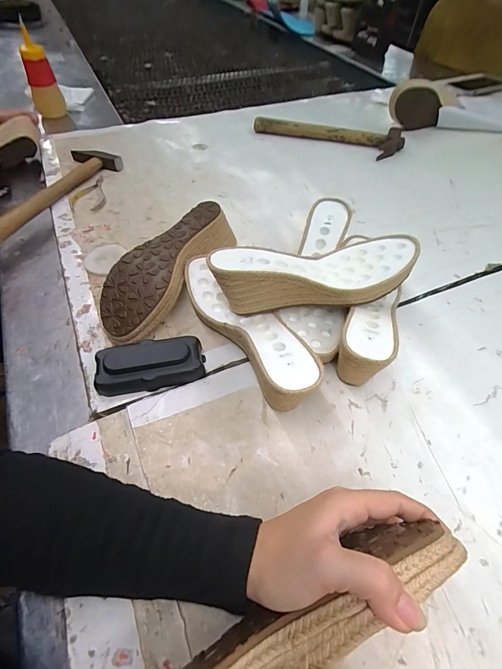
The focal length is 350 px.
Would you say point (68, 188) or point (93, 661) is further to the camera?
point (68, 188)

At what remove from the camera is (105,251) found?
472 mm

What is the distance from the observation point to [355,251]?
397 mm

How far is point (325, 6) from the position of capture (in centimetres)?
122.6

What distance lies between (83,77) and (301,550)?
119.1 cm

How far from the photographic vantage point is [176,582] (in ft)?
0.71

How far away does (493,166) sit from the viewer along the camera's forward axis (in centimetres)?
65.7

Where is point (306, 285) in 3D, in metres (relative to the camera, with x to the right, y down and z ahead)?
(0.056, -0.049, 0.349)

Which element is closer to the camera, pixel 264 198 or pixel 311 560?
pixel 311 560

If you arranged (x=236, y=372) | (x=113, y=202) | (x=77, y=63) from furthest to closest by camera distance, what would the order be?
(x=77, y=63)
(x=113, y=202)
(x=236, y=372)

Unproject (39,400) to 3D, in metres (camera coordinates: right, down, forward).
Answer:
(-0.220, 0.069, 0.360)

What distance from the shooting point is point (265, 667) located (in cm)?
18.7

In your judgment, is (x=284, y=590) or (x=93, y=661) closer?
(x=284, y=590)

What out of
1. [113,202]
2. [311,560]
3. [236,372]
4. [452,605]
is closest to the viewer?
[311,560]

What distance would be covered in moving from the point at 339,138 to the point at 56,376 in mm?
668

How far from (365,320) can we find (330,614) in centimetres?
24.2

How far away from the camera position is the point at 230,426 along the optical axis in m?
0.33

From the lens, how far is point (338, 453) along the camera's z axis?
1.043 ft

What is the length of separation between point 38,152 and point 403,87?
69.5 cm

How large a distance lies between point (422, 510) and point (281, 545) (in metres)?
0.10

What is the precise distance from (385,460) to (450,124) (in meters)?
0.79

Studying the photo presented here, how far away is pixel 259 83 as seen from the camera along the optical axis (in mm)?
1043

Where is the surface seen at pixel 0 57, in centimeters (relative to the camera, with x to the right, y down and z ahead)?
(-76.9, -85.1, 106.0)
